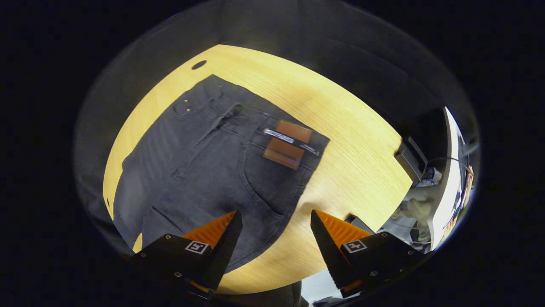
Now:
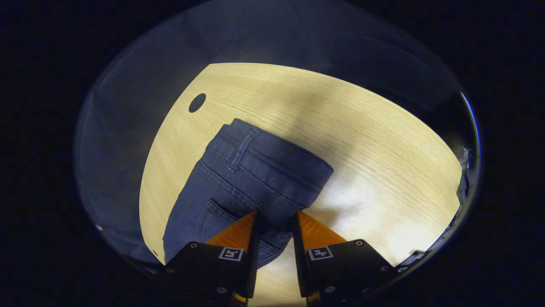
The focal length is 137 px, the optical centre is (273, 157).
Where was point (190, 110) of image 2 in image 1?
[193, 68]
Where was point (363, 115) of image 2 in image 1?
[292, 79]
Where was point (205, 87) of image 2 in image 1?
[209, 57]
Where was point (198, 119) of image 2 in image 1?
[196, 73]
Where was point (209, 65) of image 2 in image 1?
[218, 44]
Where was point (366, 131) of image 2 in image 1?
[288, 86]
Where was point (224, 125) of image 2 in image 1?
[209, 77]
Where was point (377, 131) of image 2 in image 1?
[297, 87]
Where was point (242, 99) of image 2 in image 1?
[226, 66]
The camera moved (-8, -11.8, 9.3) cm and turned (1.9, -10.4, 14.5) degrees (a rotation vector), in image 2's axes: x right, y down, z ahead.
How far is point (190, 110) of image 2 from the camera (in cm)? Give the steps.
Match in image 1: (193, 68)
Lens distortion: too large to triangulate
Depth by eye ≈ 24.7 cm
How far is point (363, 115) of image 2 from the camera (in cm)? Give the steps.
Match in image 1: (292, 79)
Lens distortion: too large to triangulate
Depth by eye ≈ 13.9 cm
